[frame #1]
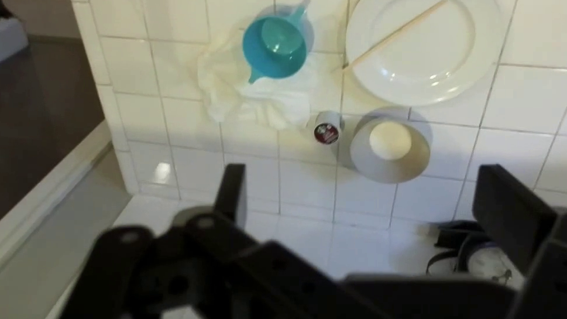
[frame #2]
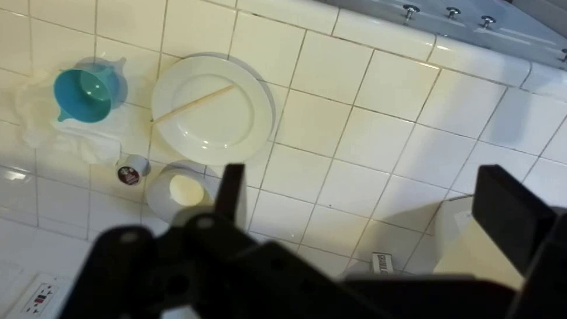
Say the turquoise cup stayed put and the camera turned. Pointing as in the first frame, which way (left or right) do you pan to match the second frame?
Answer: right
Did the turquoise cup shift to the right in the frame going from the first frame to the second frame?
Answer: no
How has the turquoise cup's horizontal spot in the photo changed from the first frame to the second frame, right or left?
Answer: left
